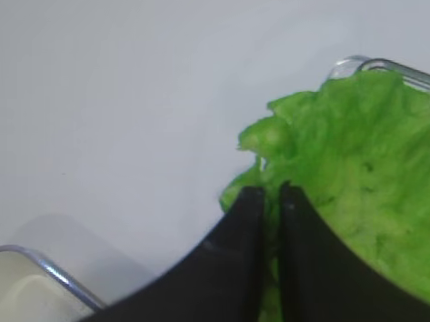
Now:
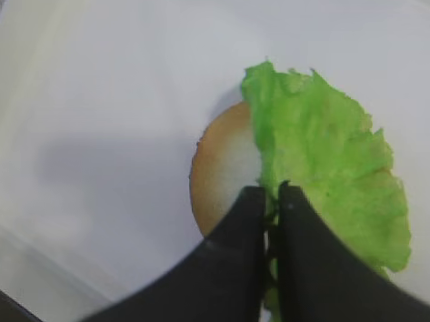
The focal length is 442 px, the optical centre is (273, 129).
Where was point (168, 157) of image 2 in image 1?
out of view
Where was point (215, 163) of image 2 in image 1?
out of view
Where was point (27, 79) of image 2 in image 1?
out of view
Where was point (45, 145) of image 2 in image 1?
out of view
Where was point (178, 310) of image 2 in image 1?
on the gripper
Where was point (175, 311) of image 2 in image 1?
on the gripper
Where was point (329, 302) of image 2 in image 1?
on the gripper
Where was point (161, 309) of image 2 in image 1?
on the gripper
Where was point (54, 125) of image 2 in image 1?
out of view
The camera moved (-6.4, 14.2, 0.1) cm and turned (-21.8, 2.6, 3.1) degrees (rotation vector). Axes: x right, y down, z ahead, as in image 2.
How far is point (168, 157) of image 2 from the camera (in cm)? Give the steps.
Match in image 1: out of view, so can't triangulate
Depth ≈ 23.6 cm
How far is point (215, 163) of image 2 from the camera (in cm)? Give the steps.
Match in image 1: out of view, so can't triangulate
Depth ≈ 20.9 cm
